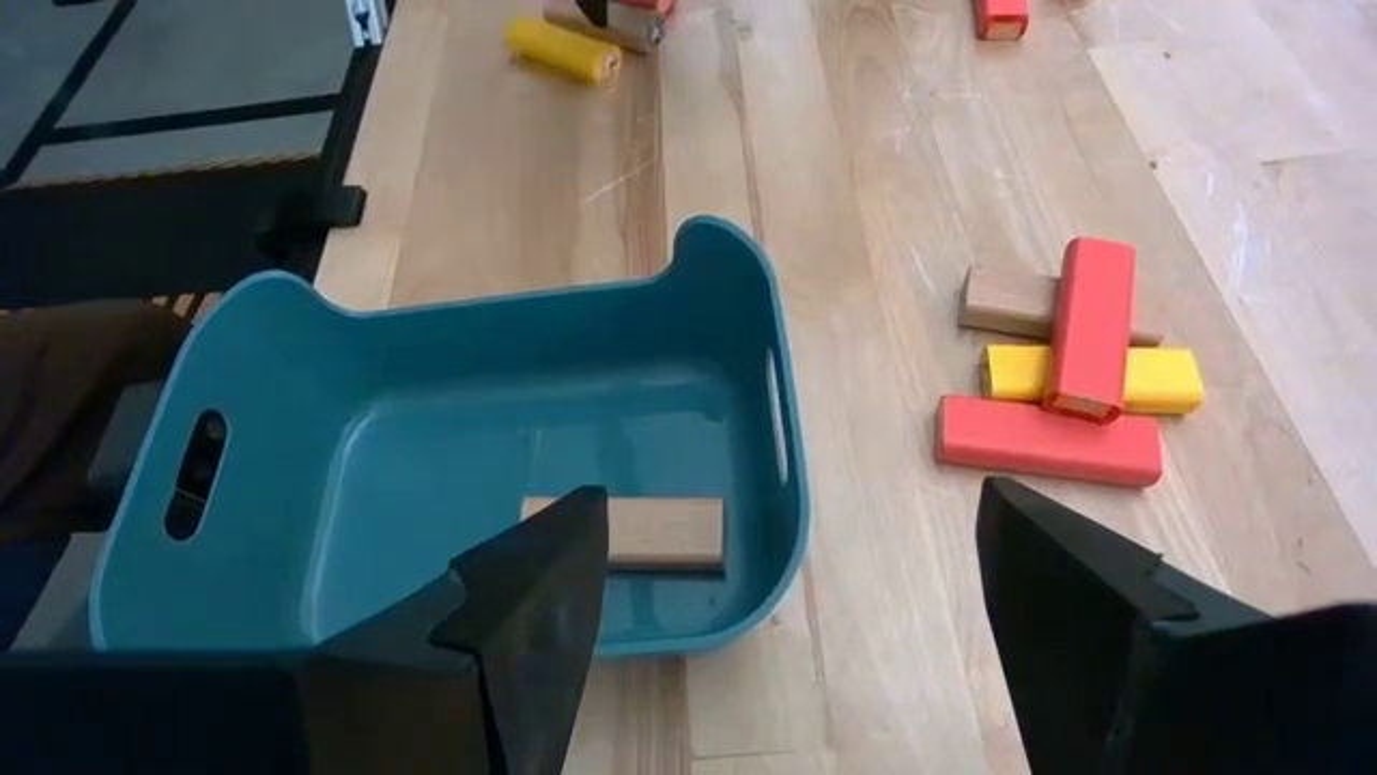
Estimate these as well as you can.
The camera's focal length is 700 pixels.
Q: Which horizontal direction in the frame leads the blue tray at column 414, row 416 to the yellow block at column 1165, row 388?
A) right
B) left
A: A)
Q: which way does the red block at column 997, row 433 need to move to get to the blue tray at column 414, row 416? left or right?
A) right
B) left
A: B)
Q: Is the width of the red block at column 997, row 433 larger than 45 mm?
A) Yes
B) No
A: B)
